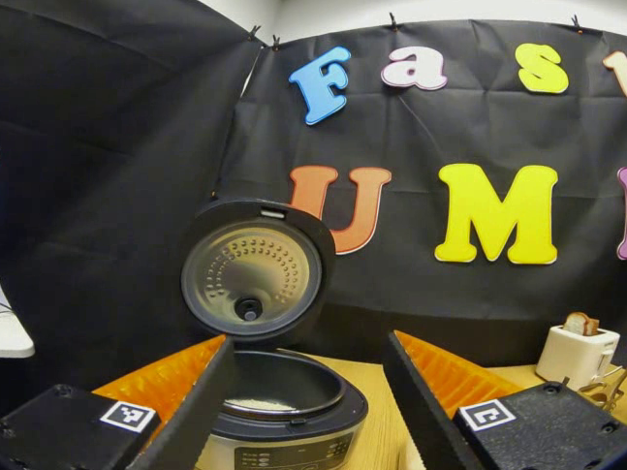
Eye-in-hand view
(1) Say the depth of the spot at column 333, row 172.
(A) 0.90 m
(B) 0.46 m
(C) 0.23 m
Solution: (A) 0.90 m
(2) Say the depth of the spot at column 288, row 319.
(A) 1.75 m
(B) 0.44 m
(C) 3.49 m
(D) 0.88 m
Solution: (B) 0.44 m
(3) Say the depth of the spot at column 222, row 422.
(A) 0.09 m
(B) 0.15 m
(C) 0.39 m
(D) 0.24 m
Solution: (D) 0.24 m
